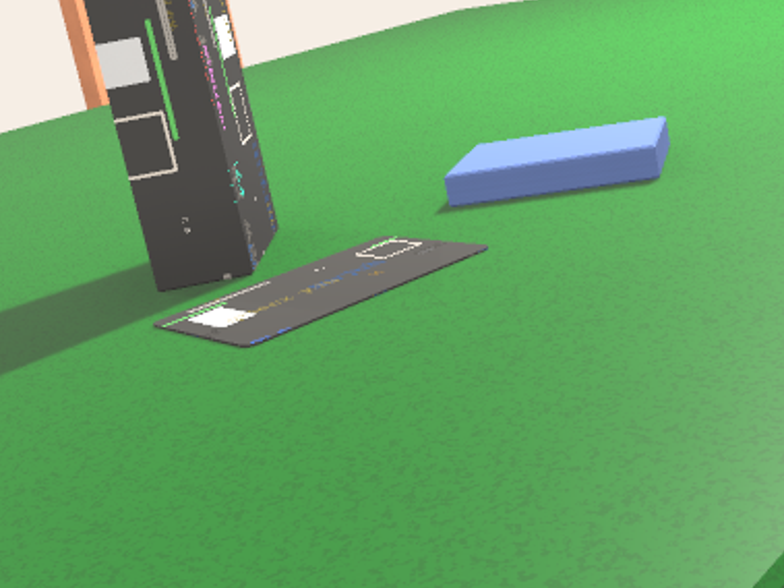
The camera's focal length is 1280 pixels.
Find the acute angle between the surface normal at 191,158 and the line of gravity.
90 deg
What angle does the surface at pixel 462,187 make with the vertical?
1 deg
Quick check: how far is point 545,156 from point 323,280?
10 centimeters
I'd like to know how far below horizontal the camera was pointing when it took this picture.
15 deg
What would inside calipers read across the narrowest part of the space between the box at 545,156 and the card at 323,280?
3 centimeters
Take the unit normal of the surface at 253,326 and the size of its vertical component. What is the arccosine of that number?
0 deg
